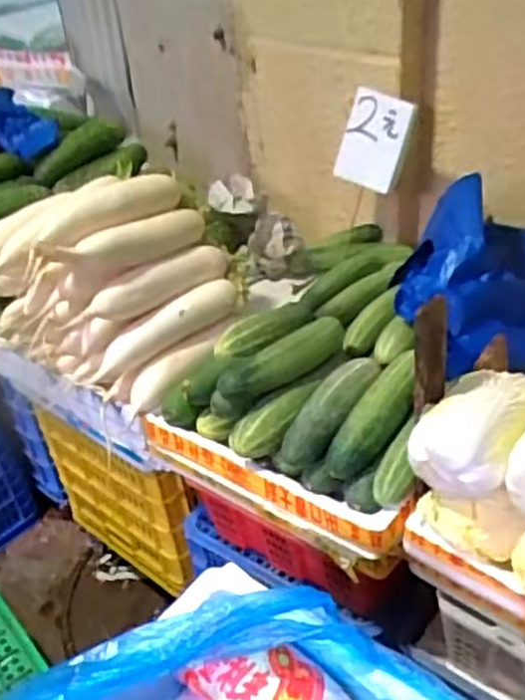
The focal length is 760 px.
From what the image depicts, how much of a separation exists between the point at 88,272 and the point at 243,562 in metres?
0.51

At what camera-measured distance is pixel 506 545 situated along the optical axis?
81.9 cm

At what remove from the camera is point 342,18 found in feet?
4.24

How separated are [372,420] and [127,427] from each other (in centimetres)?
41.1

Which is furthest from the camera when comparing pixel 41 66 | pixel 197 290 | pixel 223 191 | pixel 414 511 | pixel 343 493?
pixel 41 66

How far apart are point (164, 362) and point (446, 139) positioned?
61.5cm

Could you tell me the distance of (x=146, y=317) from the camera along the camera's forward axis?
116.6 centimetres

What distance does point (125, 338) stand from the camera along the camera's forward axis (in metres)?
1.16

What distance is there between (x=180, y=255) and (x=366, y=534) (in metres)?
0.54

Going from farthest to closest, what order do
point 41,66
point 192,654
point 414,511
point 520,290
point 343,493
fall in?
point 41,66
point 520,290
point 343,493
point 414,511
point 192,654

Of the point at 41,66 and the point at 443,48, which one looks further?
the point at 41,66

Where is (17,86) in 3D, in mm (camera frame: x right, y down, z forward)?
(-657, -701, 2133)

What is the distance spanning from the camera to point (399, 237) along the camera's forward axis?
142.8cm

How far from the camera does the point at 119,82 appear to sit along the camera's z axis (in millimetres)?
1764

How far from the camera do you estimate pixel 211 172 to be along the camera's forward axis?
5.584ft

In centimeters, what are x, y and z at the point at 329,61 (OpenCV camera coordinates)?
(11.4, -48.5, 134.4)

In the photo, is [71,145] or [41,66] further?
[41,66]

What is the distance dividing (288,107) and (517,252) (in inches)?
21.17

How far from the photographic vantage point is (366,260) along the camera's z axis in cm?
133.5

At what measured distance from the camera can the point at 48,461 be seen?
165.3 centimetres

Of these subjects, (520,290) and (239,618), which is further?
(520,290)

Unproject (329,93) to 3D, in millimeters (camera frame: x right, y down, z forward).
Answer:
(118, -444, 1377)

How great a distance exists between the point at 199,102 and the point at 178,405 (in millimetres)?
795
